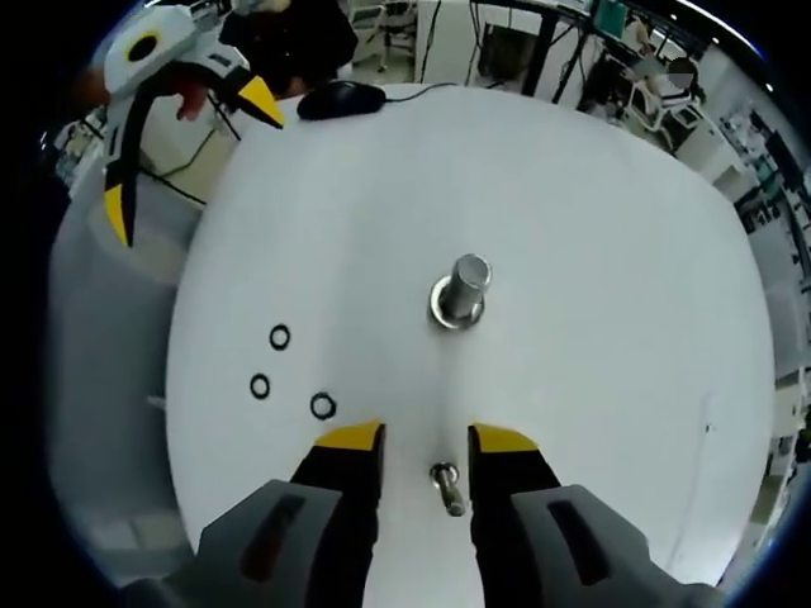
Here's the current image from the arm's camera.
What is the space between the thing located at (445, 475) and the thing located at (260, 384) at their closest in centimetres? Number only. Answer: 12.5
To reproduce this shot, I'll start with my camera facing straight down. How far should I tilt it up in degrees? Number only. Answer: 18
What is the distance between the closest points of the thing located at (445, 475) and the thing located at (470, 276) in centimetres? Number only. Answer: 9.3
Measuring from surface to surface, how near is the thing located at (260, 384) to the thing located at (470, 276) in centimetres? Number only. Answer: 13.2
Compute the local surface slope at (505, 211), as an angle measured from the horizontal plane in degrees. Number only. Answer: 0
